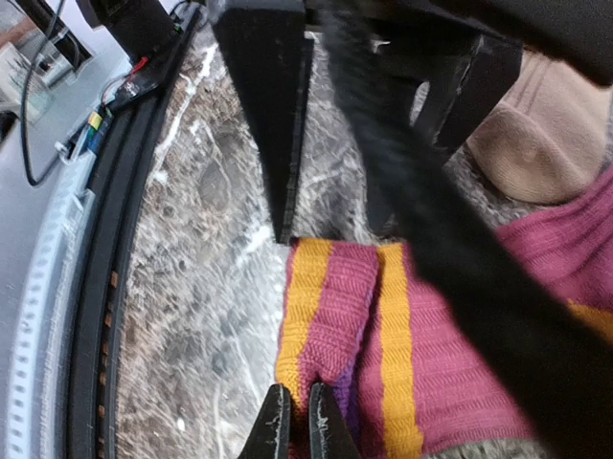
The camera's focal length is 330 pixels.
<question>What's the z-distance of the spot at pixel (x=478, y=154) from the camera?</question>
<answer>0.120 m</answer>
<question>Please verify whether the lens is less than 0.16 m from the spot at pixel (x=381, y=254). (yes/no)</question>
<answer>Yes</answer>
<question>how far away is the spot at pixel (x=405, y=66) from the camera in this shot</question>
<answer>0.094 m</answer>
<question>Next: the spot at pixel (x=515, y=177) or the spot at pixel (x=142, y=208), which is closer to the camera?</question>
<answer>The spot at pixel (x=515, y=177)</answer>
